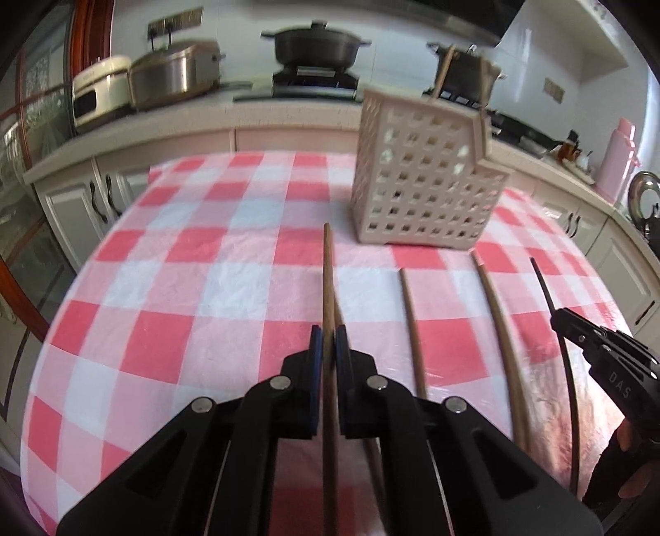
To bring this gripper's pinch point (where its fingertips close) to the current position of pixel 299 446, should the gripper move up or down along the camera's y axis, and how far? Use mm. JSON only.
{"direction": "down", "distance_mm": 65}

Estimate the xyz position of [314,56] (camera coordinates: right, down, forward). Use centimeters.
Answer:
(-3.4, -52.1, 45.3)

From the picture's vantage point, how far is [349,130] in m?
0.400

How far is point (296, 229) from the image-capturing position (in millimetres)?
261

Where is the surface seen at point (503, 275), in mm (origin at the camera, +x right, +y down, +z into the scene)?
(198, 4, 241)

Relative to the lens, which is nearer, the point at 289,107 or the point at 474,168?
the point at 474,168

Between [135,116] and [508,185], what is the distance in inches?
39.42

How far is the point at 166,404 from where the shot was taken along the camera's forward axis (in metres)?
0.124

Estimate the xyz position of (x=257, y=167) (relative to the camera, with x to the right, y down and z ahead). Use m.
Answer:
(-0.115, -0.168, 0.377)

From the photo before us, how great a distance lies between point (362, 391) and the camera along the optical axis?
0.073 meters

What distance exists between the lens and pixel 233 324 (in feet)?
0.573

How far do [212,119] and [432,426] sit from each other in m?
0.490

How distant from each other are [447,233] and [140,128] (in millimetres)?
556

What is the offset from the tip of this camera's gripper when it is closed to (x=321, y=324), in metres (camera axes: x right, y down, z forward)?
(-0.005, 0.004, 0.051)

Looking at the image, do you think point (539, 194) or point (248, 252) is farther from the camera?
point (539, 194)

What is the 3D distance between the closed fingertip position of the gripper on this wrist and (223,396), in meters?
0.079

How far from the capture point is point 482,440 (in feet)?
0.156

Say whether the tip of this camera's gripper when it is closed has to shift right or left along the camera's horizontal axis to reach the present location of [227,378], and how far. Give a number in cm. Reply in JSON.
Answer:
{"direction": "left", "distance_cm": 6.5}

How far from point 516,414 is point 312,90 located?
68.7cm

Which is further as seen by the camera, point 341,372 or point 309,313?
point 309,313

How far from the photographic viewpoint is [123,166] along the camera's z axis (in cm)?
39.8

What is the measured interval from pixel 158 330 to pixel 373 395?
171mm

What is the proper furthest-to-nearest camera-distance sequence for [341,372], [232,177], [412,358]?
[232,177] → [412,358] → [341,372]

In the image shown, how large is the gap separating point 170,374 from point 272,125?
0.402 meters

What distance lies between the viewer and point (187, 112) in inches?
13.50

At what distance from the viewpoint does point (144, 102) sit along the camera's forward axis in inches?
17.33

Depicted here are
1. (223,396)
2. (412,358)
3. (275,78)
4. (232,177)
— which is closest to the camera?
(223,396)
